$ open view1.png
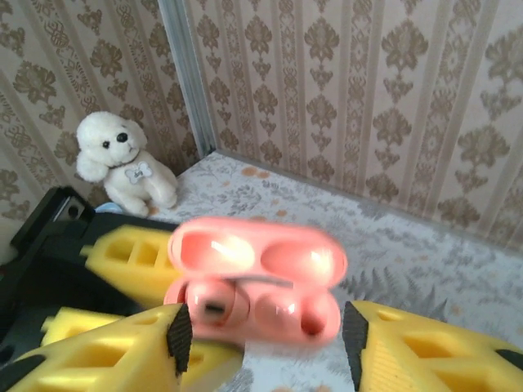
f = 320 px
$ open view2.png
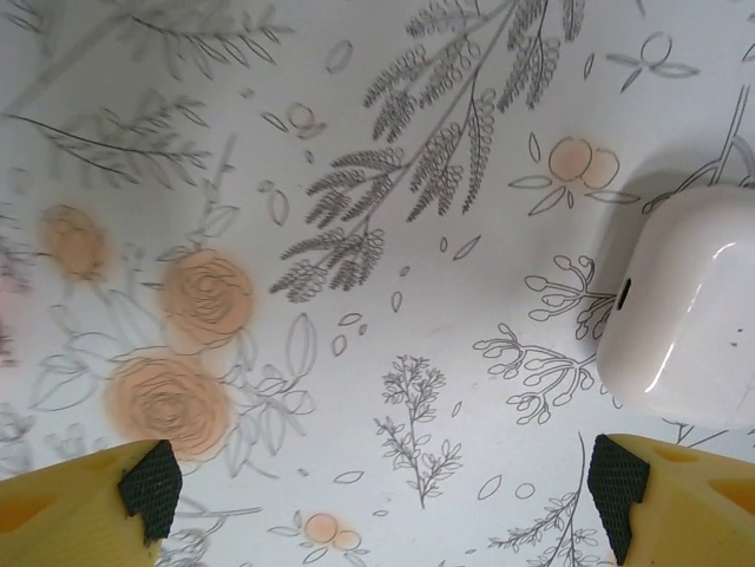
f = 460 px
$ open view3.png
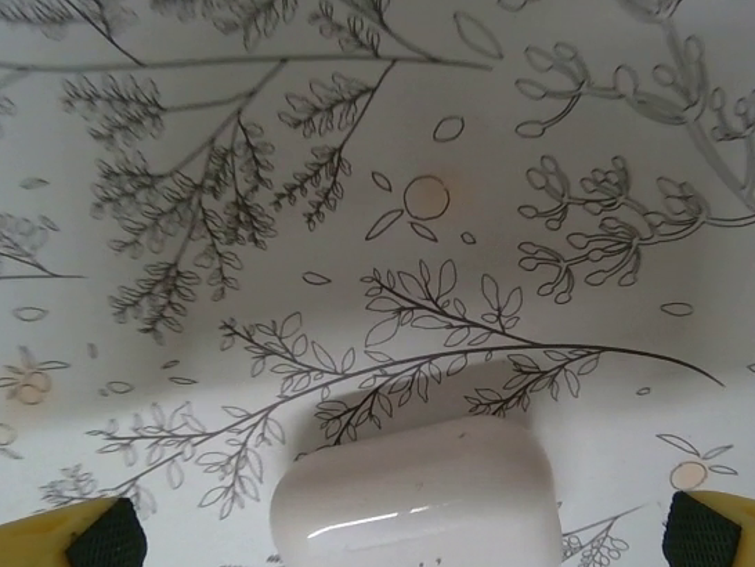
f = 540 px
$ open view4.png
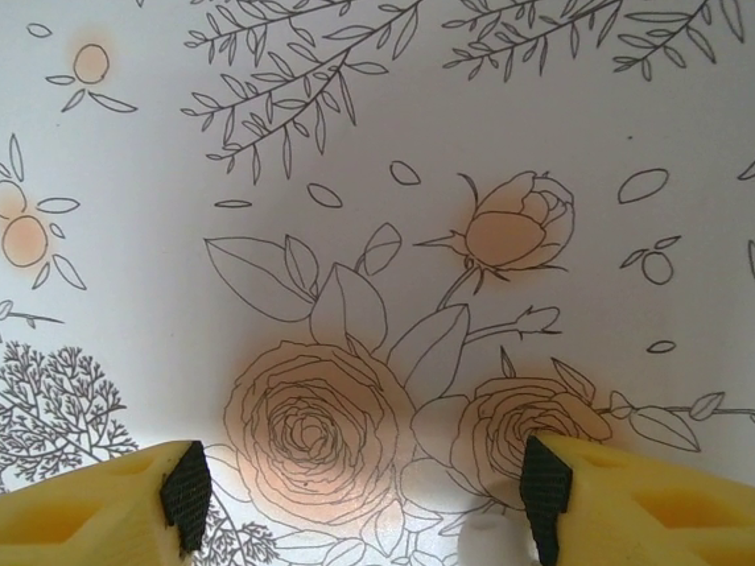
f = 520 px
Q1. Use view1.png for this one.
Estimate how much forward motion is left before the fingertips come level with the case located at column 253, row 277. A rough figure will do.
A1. 2 cm.

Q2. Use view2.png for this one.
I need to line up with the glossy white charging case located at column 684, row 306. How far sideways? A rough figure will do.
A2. 7 cm right.

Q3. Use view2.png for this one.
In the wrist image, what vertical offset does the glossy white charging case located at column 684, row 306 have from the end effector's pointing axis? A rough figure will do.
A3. 2 cm up.

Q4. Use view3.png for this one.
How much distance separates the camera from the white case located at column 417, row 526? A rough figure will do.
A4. 11 cm.

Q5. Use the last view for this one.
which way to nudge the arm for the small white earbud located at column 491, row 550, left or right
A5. Right.

